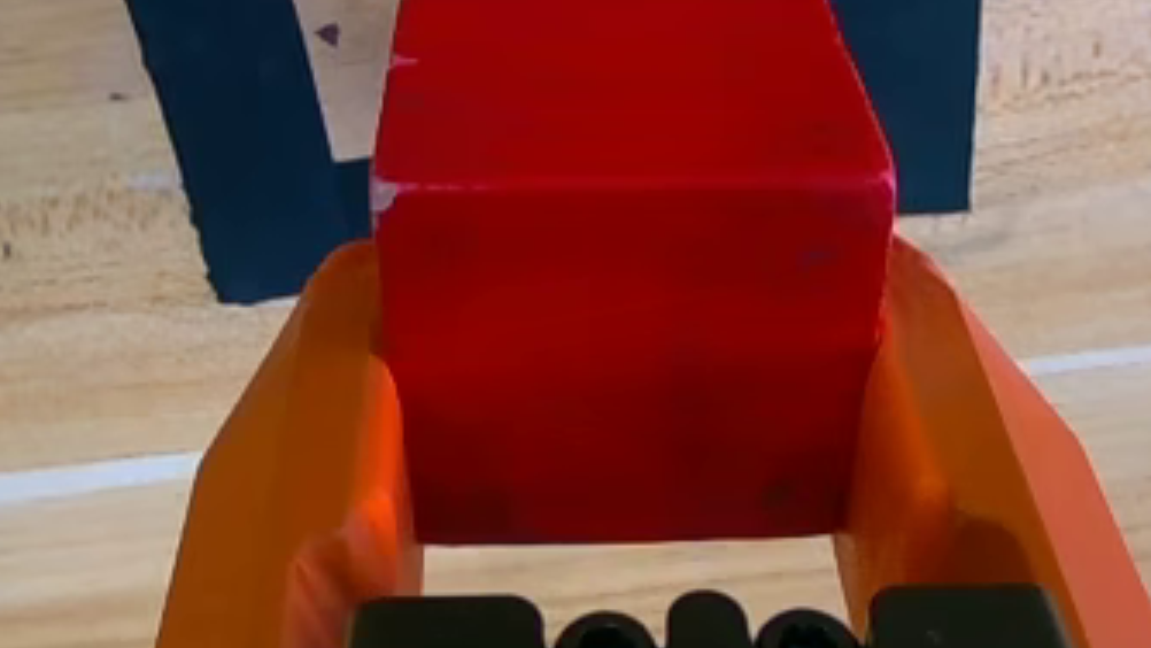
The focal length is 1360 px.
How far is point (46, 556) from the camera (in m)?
0.215
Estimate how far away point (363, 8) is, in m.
0.163
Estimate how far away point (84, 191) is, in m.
0.177
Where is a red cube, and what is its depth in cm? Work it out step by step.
Position in the image: (628, 160)
Opposite edges: (381, 257), (888, 248)
Span in the image = √((888 - 381)² + (257 - 248)²) = 507 px
Physical span ≈ 4.0 cm
Depth = focal length × physical span / span in the image = 1360 × 4.0 / 507 = 10.7 cm
